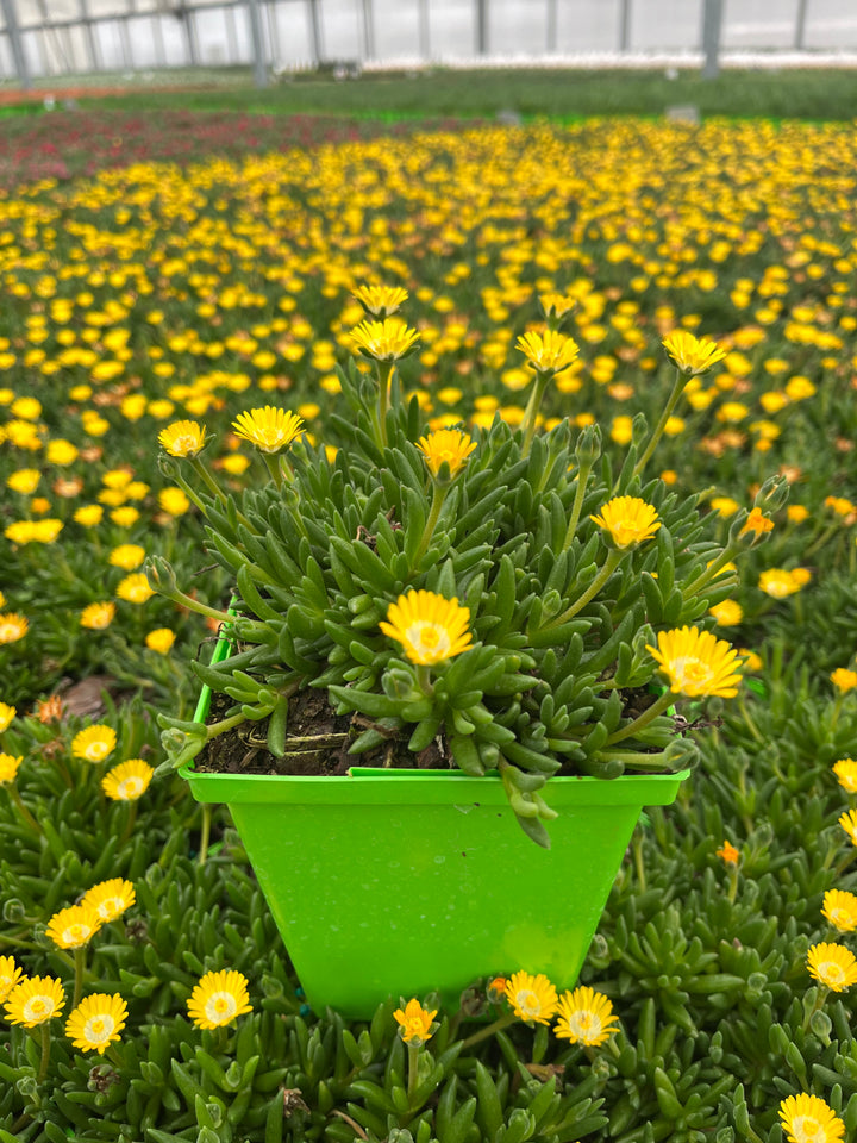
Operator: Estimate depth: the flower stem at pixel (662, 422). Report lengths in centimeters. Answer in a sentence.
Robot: I'd estimate 23.3 centimetres.
